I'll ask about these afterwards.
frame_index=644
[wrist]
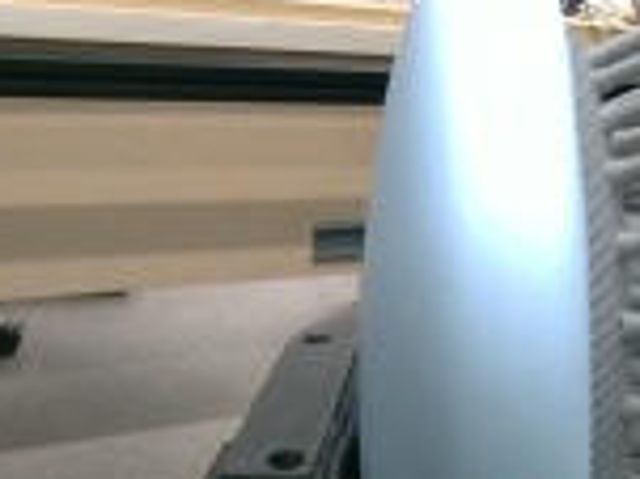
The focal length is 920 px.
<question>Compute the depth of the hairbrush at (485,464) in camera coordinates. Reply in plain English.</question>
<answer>Roughly 7 cm from the viewpoint.</answer>
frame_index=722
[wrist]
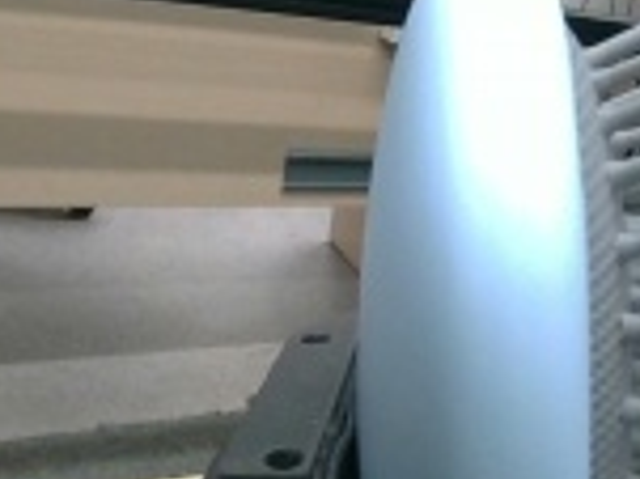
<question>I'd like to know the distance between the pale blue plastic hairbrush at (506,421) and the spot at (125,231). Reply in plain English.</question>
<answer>The distance is about 201 cm.</answer>
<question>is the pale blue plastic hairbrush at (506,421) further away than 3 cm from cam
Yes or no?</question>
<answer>Yes.</answer>
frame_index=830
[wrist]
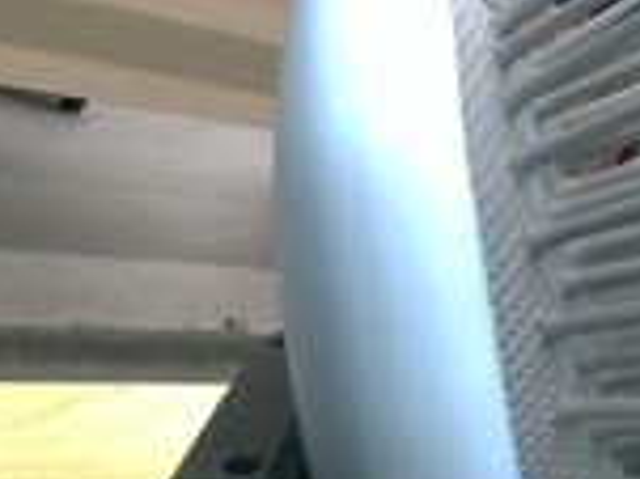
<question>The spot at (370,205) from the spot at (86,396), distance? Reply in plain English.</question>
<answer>Close to 31 cm.</answer>
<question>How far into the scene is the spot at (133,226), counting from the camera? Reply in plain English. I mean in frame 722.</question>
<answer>It's roughly 206 cm from the lens.</answer>
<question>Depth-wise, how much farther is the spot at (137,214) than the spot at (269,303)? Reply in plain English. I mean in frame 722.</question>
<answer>Roughly 28 cm.</answer>
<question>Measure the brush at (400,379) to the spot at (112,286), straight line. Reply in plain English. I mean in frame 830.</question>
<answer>roughly 150 cm</answer>
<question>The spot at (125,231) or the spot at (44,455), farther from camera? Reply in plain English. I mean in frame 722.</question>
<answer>The spot at (125,231), by depth.</answer>
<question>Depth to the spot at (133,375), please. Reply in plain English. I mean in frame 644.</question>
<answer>It's roughly 177 cm from the lens.</answer>
